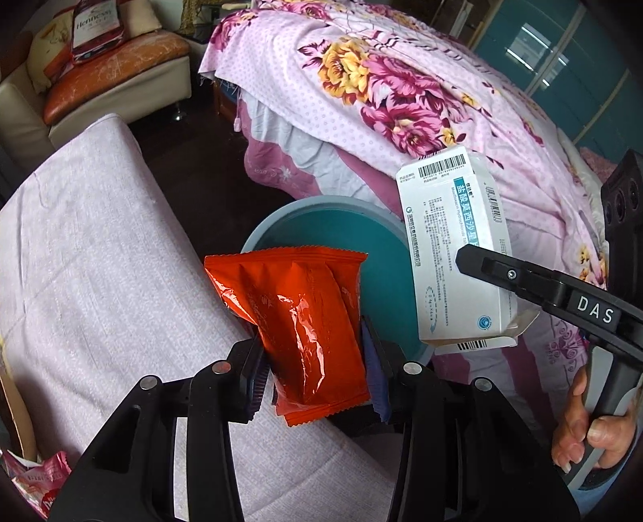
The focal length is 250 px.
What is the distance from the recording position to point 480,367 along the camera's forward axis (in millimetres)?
384

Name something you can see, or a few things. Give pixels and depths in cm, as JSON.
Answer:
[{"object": "red wrapper", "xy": [297, 325], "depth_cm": 10.2}, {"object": "floral bedspread", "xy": [402, 80], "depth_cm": 25.1}, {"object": "teal bin", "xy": [322, 237], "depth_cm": 33.8}]

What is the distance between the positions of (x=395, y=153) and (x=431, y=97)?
0.098 m

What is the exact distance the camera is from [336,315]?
0.351ft

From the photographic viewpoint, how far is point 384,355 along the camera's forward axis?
8.6 cm

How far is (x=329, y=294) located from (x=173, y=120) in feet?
4.127

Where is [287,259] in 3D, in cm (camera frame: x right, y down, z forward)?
(-1.2, -0.1, 10.9)

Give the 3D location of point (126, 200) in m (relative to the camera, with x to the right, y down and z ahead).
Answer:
(-0.173, -0.056, 0.175)

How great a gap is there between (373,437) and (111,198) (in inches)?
16.29

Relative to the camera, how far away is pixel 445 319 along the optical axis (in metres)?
0.143

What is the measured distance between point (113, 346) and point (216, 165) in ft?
2.904

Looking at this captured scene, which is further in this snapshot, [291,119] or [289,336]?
[291,119]

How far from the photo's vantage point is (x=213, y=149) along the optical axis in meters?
0.889

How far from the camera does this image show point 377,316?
1.264 feet

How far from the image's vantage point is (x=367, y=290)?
1.323 ft

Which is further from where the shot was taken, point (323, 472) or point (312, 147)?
point (312, 147)

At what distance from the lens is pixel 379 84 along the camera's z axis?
0.847 ft

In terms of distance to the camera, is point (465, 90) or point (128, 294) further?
point (465, 90)
